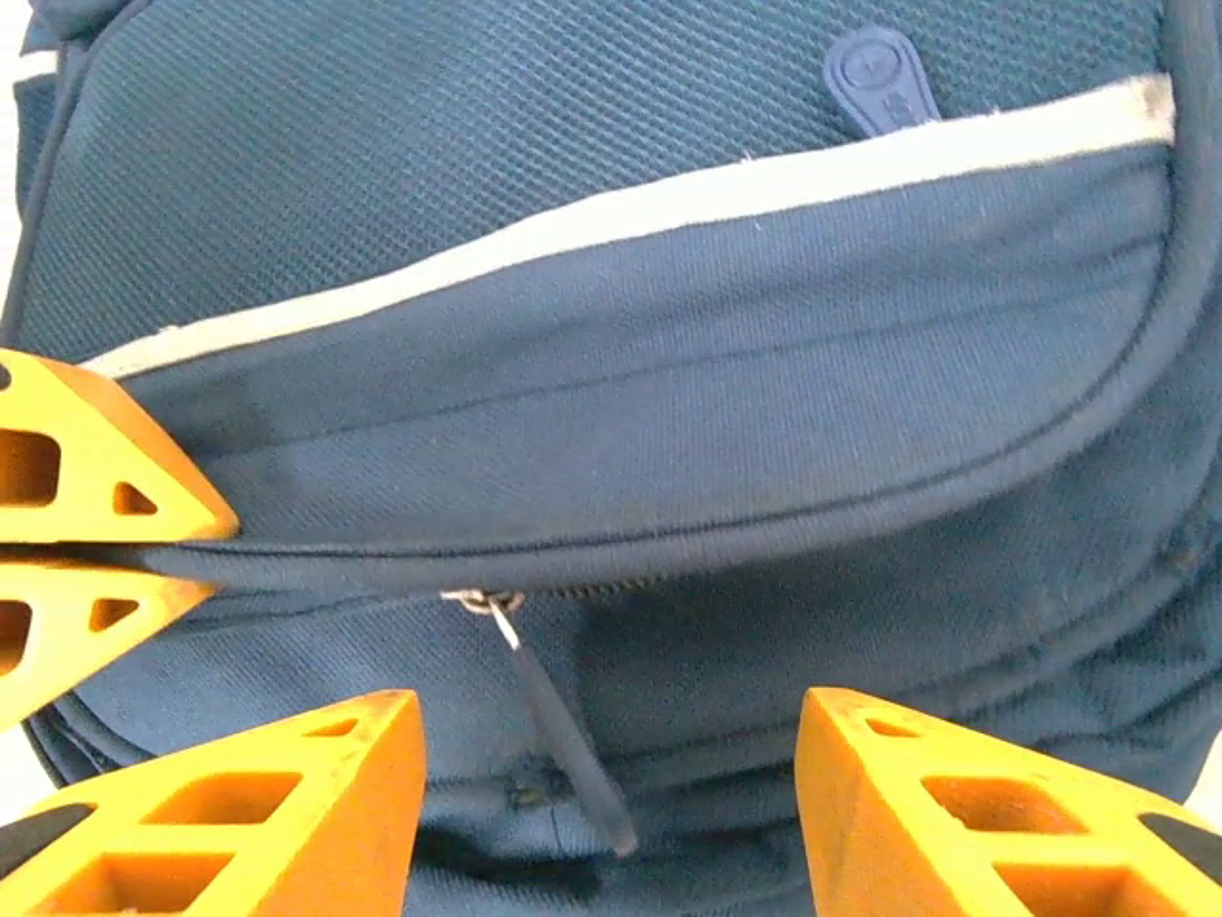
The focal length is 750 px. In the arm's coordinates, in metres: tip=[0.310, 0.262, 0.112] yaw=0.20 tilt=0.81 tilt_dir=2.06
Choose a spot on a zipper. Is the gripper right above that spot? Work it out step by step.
Zipper: pixel (600, 797)
Where the gripper would land: (661, 717)
Error right in the picture ≈ -0.009 m
Error up in the picture ≈ -0.013 m
Picture right, in the arm's axes = (cos(yaw), sin(yaw)) = (cos(0.20), sin(0.20)) = (0.980, 0.199)
Picture up, in the arm's axes = (-sin(yaw), cos(yaw)) = (-0.199, 0.980)
Move = error right · picture right + error up · picture up = -0.009 · (0.980, 0.199) + (-0.013) · (-0.199, 0.980) = (-0.006, -0.015) m
New position = tip + move = (0.310, 0.262) + (-0.006, -0.015) = (0.304, 0.247) m
Distance to move = √((-0.006)² + (-0.015)²) = 0.016 m
Lined up (within 0.02 m)? 0.016 < 0.02, so yes
